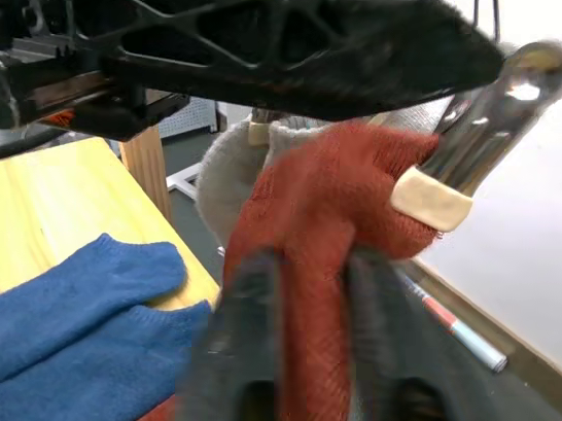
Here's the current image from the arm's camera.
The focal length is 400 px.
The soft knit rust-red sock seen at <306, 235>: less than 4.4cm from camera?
No

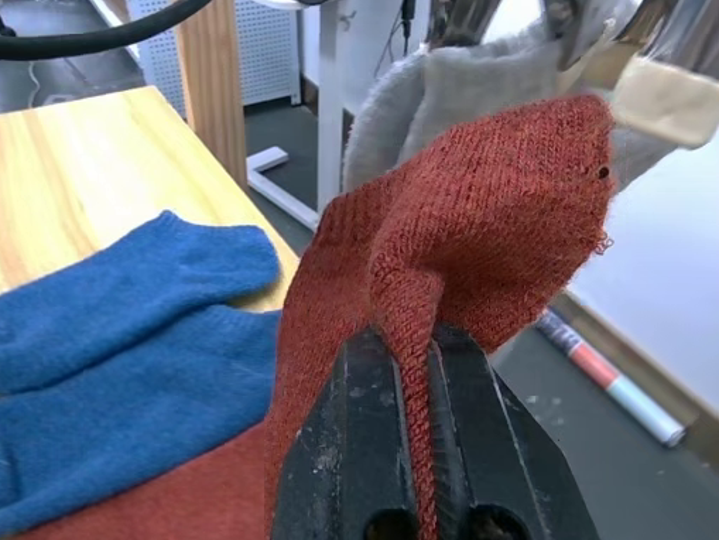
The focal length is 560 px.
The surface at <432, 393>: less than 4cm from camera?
No

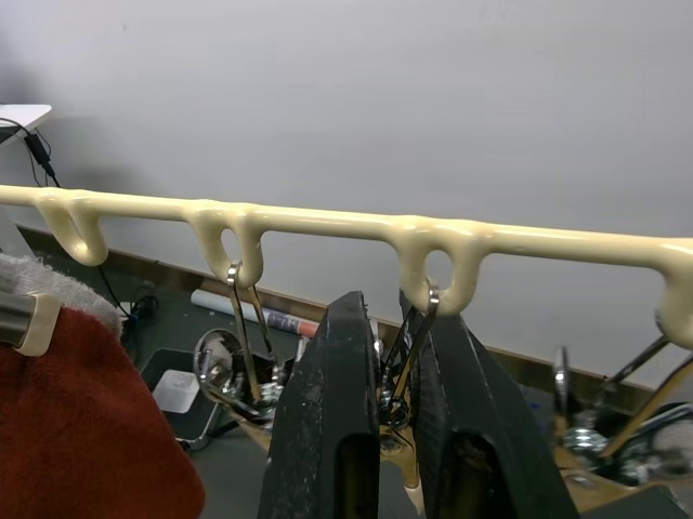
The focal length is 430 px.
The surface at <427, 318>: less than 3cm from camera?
No

